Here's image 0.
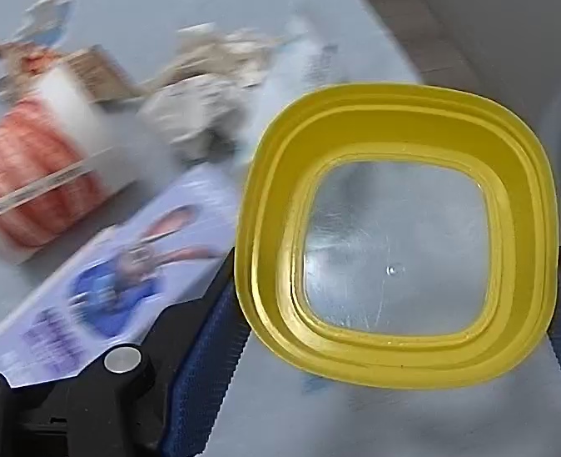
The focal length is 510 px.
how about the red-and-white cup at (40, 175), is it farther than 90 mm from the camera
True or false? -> True
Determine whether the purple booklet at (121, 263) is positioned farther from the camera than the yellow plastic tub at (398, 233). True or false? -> False
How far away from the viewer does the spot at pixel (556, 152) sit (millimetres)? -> Depth: 214 mm.
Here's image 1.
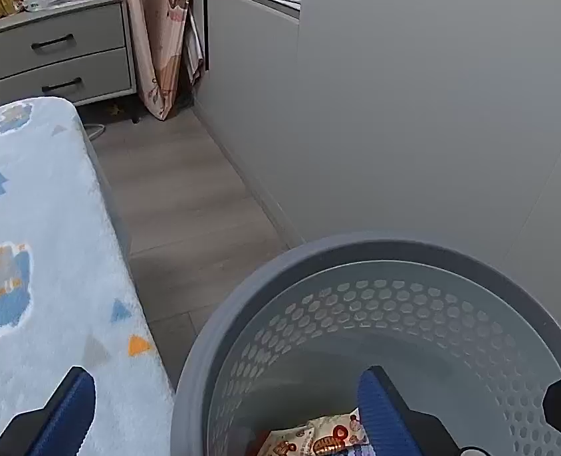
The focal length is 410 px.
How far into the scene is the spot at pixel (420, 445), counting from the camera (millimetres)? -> That's 79 mm.
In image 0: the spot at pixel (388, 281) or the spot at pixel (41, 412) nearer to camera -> Closer: the spot at pixel (41, 412)
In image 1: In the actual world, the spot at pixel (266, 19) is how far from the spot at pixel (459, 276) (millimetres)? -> That's roughly 689 mm.
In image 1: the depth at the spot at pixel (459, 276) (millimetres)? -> It's 273 mm away.
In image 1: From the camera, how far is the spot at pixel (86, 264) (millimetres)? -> Roughly 264 mm.
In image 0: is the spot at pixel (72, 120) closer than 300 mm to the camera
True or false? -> True
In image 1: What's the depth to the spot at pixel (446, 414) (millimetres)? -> The camera is 315 mm from the spot at pixel (446, 414).
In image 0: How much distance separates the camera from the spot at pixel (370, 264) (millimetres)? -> Around 226 mm.
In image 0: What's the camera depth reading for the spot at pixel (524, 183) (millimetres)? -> Close to 110 mm.
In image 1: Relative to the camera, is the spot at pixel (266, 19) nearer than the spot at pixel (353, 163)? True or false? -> False
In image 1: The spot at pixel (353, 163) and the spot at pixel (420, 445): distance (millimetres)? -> About 592 mm.
